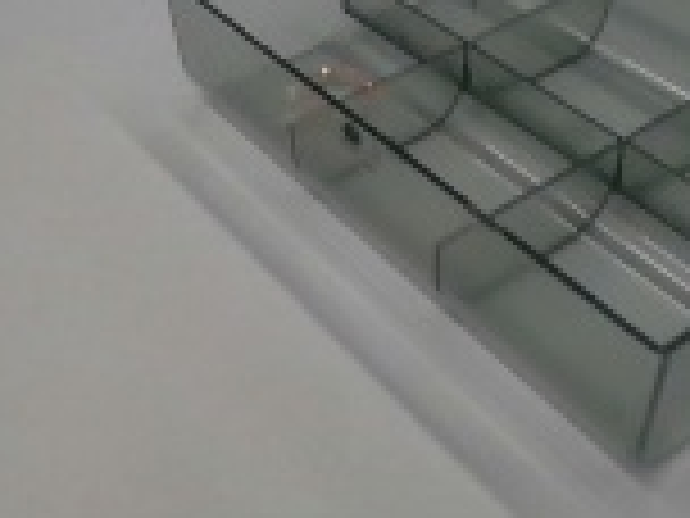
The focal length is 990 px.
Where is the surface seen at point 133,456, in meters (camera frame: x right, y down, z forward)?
(-0.046, 0.044, 0.215)

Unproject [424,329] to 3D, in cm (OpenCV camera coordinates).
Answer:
(1.9, 1.7, 24.0)

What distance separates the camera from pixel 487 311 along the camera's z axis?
0.738 ft

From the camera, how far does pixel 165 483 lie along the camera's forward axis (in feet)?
0.69

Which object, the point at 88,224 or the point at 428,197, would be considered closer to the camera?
the point at 428,197

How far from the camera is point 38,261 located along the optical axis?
0.859ft

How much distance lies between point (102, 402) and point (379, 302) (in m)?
0.07

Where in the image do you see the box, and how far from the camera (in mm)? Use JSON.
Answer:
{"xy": [542, 283], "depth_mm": 194}

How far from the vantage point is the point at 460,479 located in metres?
0.21

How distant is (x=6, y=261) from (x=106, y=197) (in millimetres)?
34

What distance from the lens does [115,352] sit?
0.24 m

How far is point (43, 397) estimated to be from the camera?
0.23 metres

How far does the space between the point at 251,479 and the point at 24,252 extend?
0.10 metres

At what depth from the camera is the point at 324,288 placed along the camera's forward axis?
0.25 meters

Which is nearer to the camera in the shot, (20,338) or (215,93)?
(20,338)

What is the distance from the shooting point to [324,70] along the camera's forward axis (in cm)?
31.7

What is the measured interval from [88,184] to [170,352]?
72 mm

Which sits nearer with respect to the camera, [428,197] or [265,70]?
[428,197]
